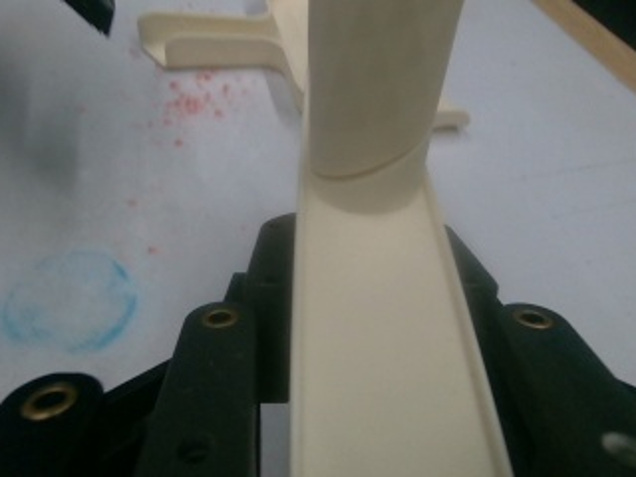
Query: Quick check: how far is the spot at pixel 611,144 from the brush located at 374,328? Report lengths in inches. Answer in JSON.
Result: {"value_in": 11.3}
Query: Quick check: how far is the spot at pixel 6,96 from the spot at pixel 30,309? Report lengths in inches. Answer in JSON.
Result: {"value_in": 5.4}
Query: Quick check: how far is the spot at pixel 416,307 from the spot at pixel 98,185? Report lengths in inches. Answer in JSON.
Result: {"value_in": 7.1}
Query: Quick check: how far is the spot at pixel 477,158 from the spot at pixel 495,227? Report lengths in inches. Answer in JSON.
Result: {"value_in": 2.1}
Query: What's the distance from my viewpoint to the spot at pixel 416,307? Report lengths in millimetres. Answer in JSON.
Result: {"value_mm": 78}
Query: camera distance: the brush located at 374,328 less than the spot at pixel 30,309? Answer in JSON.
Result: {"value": true}
